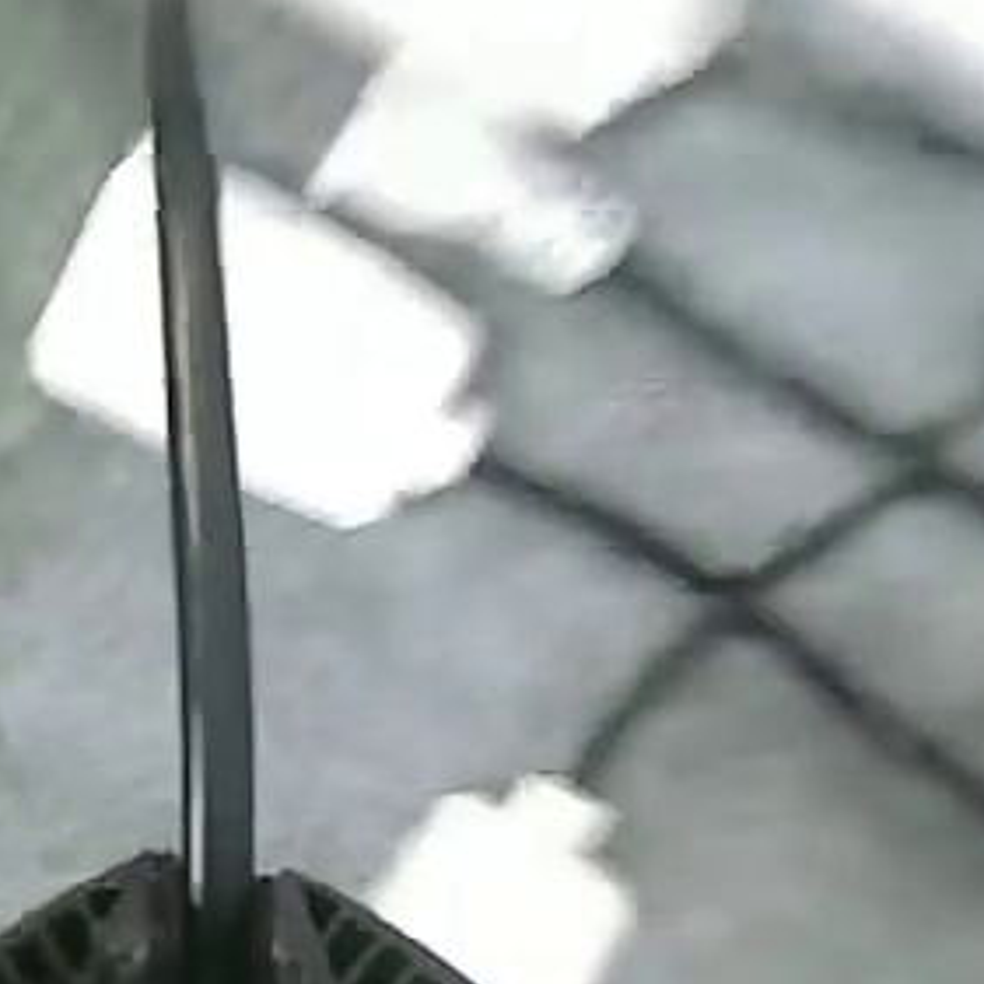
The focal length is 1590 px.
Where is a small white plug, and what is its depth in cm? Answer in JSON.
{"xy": [499, 884], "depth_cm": 24.2}
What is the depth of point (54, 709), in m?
0.228
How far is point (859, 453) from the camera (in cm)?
23.8
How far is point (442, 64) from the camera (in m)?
0.222
